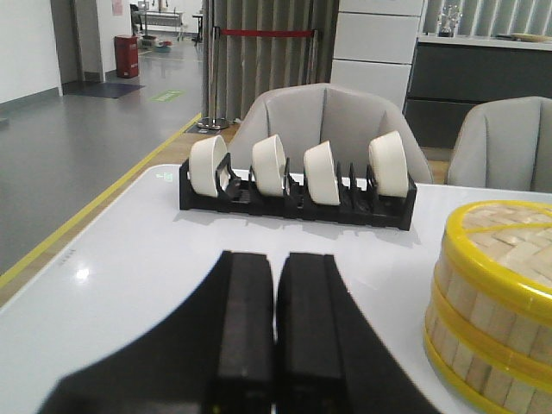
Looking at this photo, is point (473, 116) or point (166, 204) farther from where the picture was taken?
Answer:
point (473, 116)
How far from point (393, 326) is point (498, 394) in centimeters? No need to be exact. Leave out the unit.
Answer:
14
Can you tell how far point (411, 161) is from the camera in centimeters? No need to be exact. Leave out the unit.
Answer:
97
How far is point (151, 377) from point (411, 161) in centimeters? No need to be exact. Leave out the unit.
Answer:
96
